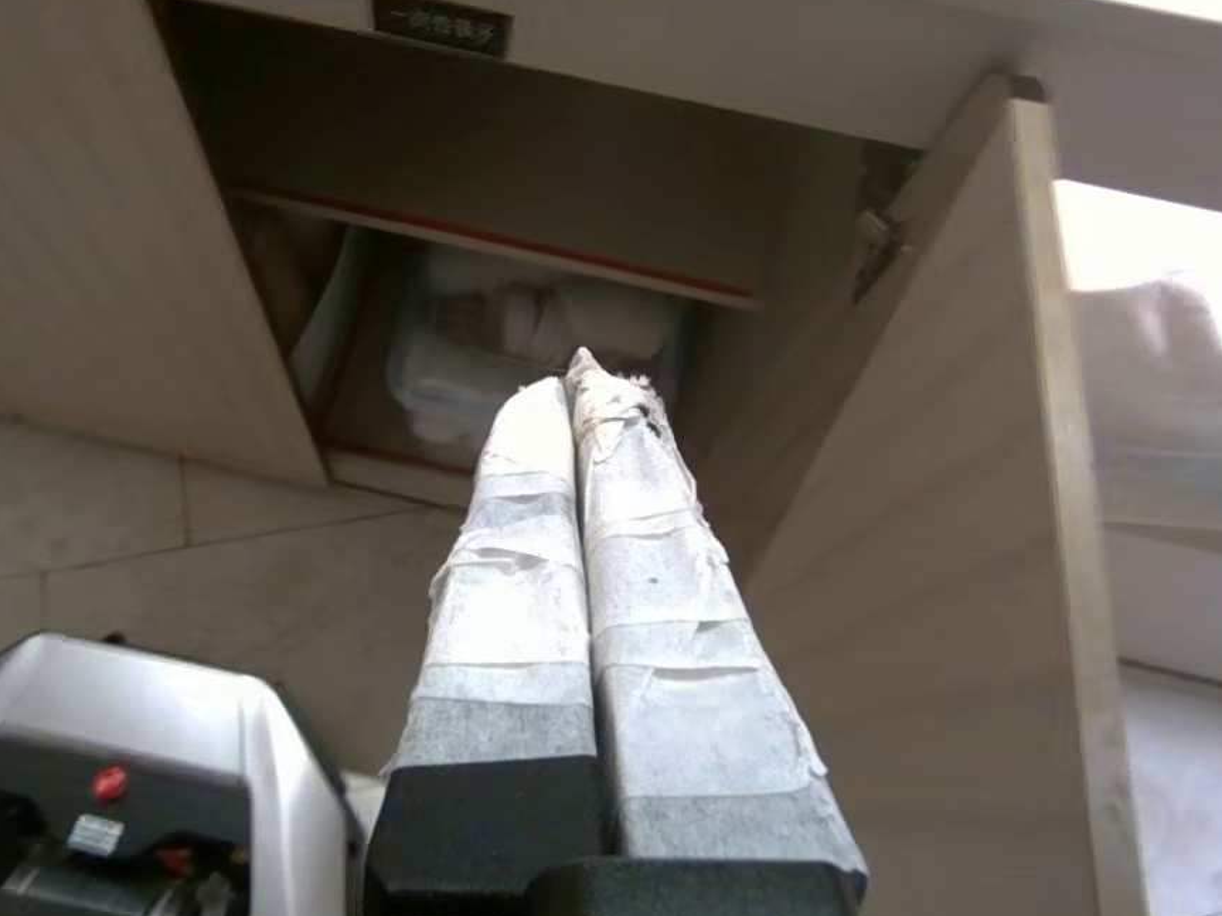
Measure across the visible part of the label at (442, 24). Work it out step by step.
Real size ≈ 6.8 cm
Edge pixels: (370, 9), (508, 39)
Size in the image = √((508 − 370)² + (39 − 9)²) = 141 px
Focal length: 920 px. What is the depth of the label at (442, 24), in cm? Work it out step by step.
Distance = focal length × real size / size in the image = 920 × 6.8 / 141 = 44.4 cm
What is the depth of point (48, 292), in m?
0.780
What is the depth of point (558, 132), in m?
0.836
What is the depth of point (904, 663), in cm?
39.6
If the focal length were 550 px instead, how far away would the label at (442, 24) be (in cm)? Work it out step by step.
Distance = focal length × real size / size in the image = 550 × 6.8 / 141 = 26.5 cm
